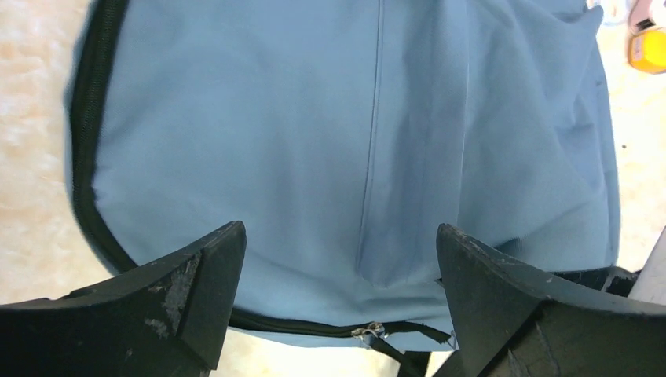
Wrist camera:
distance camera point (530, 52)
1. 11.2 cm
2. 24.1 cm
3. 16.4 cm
2
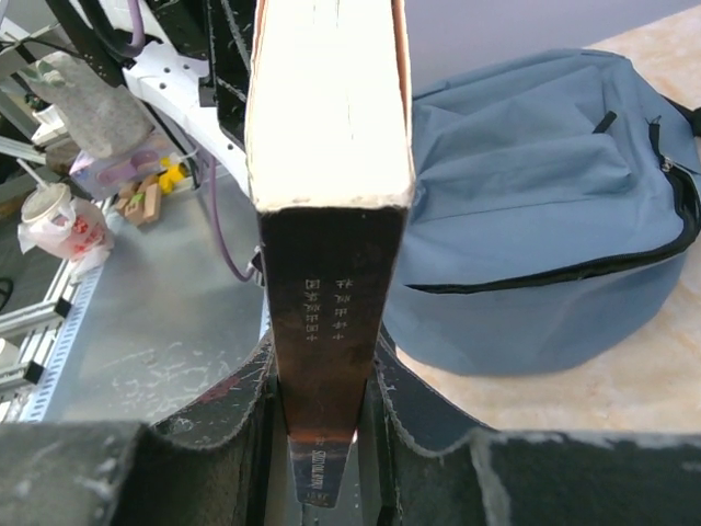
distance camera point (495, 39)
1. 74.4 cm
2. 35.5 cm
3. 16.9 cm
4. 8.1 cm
1
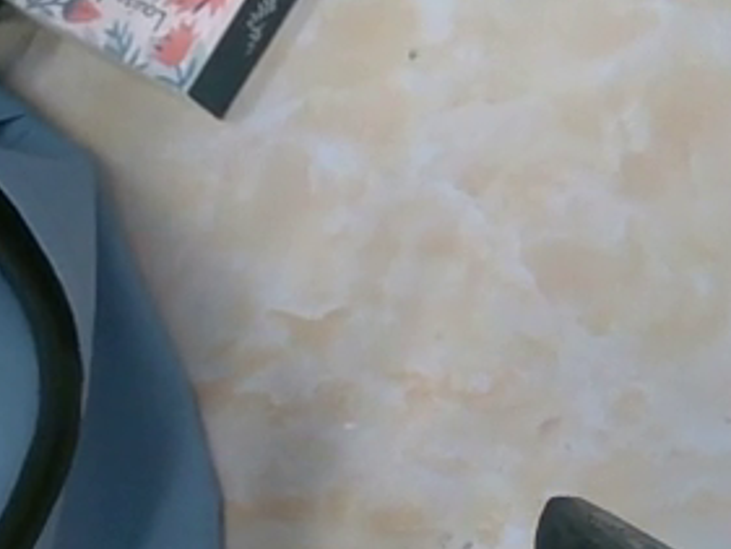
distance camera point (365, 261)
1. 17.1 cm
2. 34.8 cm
2
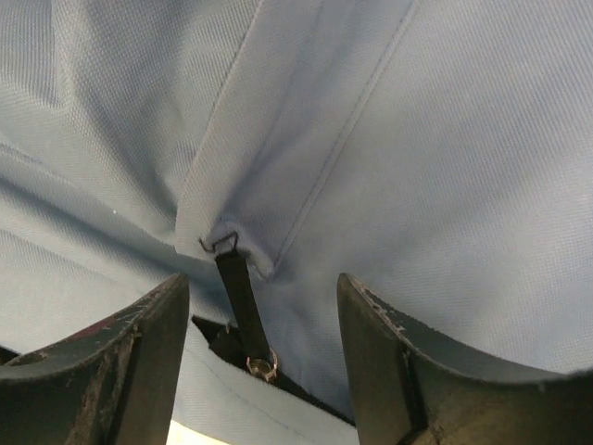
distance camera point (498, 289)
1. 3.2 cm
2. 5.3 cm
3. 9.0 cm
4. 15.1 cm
4
